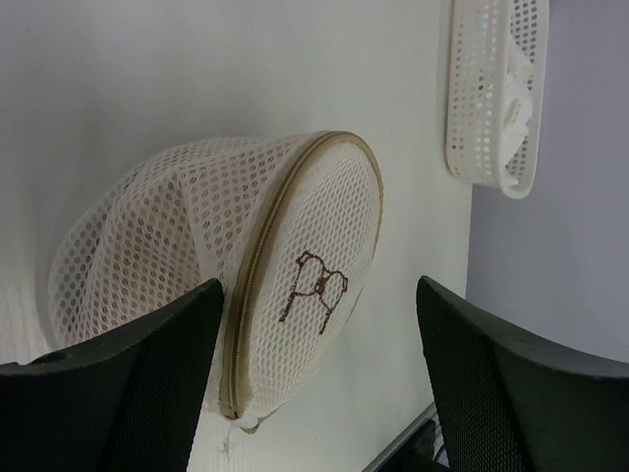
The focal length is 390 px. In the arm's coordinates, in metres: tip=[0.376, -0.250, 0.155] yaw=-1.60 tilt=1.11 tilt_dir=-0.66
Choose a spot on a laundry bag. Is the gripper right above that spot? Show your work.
Laundry bag: pixel (276, 218)
Spot straight below the gripper: (272, 279)
Offset right in the image ~ -0.005 m
Offset up in the image ~ 0.027 m
Image right, in the arm's axes = (cos(yaw), sin(yaw)) = (cos(-1.60), sin(-1.60)) = (-0.029, -1.000)
Image up, in the arm's axes = (-sin(yaw), cos(yaw)) = (1.000, -0.029)
Move = offset right * image right + offset up * image up = -0.005 * (-0.029, -1.000) + 0.027 * (1.000, -0.029) = (0.027, 0.004) m
Goal = tip + move = (0.376, -0.250) + (0.027, 0.004) = (0.403, -0.246) m
Distance to move = sqrt(0.027**2 + 0.004**2) = 0.027 m
Lined up (within 0.02 m)? 0.027 >= 0.02, so no
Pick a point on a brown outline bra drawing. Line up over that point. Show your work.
Brown outline bra drawing: pixel (317, 290)
Spot straight below the gripper: (272, 279)
Offset right in the image ~ 0.049 m
Offset up in the image ~ -0.015 m
Image right, in the arm's axes = (cos(yaw), sin(yaw)) = (cos(-1.60), sin(-1.60)) = (-0.029, -1.000)
Image up, in the arm's axes = (-sin(yaw), cos(yaw)) = (1.000, -0.029)
Move = offset right * image right + offset up * image up = 0.049 * (-0.029, -1.000) + (-0.015) * (1.000, -0.029) = (-0.016, -0.049) m
Goal = tip + move = (0.376, -0.250) + (-0.016, -0.049) = (0.360, -0.299) m
Distance to move = sqrt((-0.016)**2 + (-0.049)**2) = 0.052 m
Lined up to begin with (within 0.02 m)? 0.052 >= 0.02, so no
